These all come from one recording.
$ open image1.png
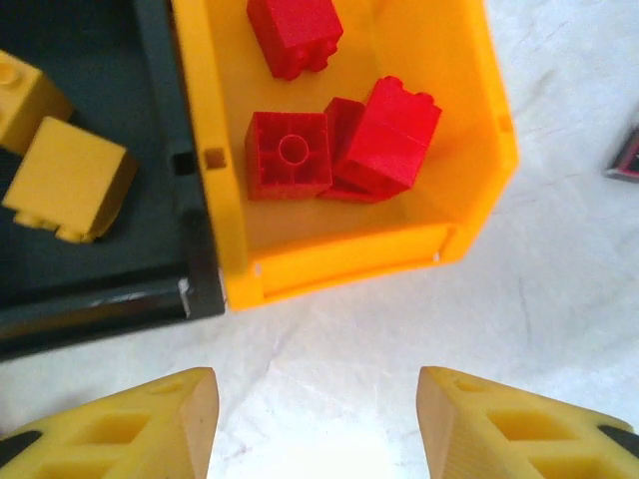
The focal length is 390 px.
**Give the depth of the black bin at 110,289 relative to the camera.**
0.149 m.

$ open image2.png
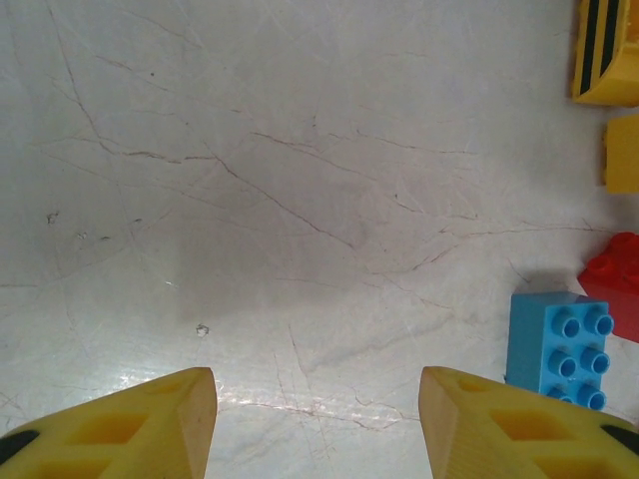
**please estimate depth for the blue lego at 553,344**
0.155 m.

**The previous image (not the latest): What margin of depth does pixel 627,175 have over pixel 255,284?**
0.099 m.

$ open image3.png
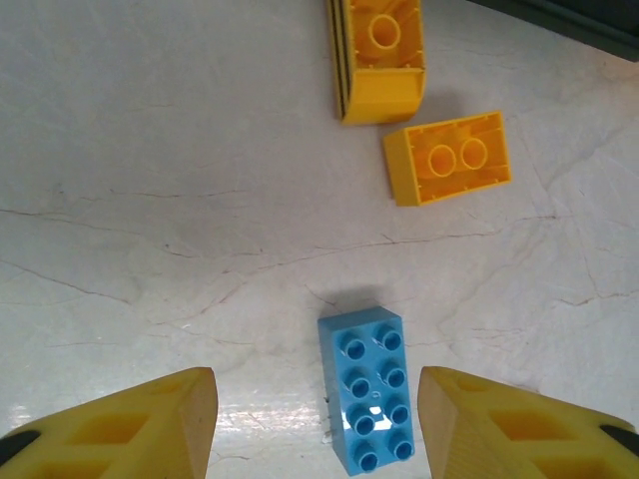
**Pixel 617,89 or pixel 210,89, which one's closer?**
Pixel 210,89.

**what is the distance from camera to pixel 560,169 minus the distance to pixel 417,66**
0.052 m.

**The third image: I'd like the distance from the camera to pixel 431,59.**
0.181 m.

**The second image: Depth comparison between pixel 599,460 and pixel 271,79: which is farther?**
Pixel 271,79.

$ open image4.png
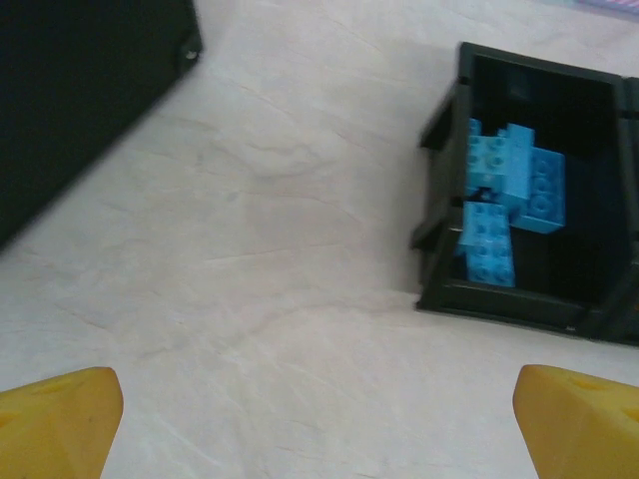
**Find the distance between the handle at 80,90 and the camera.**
0.238 m.

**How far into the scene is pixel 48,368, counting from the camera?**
0.250 m.

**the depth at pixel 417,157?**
0.327 m.

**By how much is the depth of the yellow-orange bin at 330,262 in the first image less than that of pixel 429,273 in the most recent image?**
0.067 m.

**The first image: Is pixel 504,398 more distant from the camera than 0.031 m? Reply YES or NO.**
YES.

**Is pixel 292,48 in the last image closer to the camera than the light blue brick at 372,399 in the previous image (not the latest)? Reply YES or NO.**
NO.

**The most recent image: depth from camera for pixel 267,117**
0.325 m.

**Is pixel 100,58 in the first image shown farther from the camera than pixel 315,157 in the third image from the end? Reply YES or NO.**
YES.

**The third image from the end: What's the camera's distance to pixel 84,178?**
0.125 m.

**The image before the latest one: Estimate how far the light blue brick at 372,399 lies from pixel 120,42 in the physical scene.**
0.170 m.

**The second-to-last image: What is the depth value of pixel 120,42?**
0.144 m.

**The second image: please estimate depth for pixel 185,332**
0.138 m.

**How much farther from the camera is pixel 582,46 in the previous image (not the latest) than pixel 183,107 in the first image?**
0.082 m.

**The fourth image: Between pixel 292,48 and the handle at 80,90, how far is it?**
0.185 m.

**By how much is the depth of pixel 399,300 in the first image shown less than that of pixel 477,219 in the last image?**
0.062 m.

